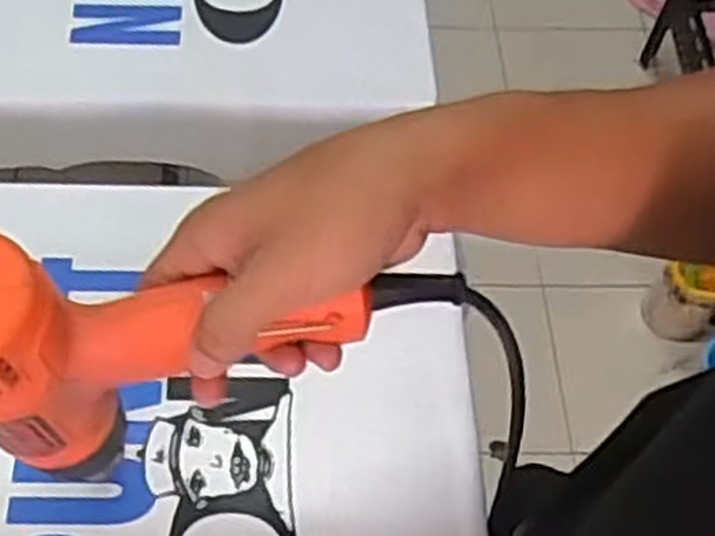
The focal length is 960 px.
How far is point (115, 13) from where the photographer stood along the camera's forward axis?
0.76 m

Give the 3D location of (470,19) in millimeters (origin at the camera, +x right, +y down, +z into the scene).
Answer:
(231, -519, 2085)

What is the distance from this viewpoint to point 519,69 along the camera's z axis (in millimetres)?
2138

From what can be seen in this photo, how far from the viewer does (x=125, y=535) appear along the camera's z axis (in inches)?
21.03

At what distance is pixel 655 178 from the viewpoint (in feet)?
1.31

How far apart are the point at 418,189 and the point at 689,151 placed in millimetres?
119

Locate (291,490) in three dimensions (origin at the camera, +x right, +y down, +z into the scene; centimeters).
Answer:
(-4.0, 13.2, 56.1)

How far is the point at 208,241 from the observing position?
366mm

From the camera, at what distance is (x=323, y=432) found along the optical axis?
58.2 cm

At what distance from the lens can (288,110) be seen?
2.401 ft

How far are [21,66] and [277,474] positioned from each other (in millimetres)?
382

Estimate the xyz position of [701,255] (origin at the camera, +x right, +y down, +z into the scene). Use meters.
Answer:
(0.148, -0.005, 0.437)

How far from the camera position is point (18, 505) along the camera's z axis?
53.5cm

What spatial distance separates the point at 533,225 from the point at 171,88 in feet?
1.32

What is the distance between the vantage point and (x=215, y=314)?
35.5 centimetres
